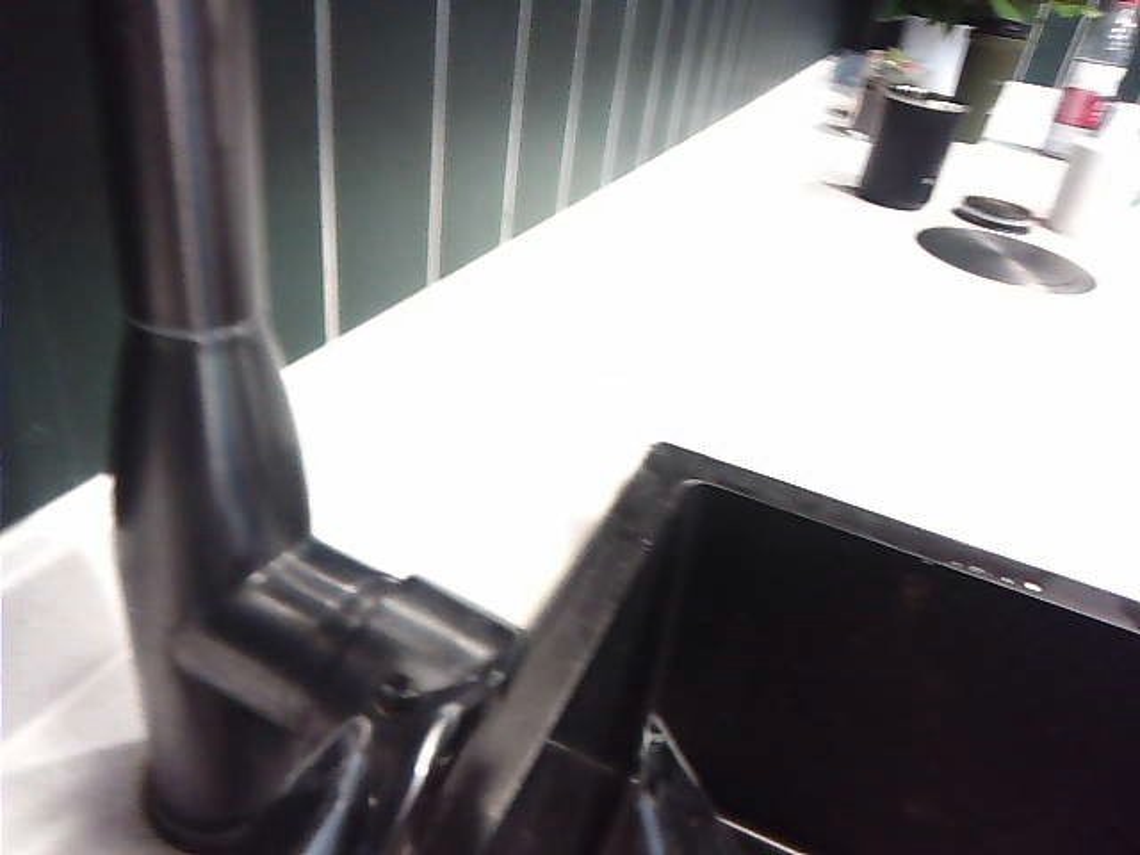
<question>0.03m of clearance, enough for the black cup @ column 909, row 146?</question>
<answer>no</answer>
<question>Compute the norm of the vector from the round dark disc @ column 1010, row 255 to the black cup @ column 909, row 146. [meters]</question>
<answer>0.153m</answer>
<question>distance from camera to the round dark disc @ column 1010, row 255? [meters]</question>
<answer>0.767m</answer>
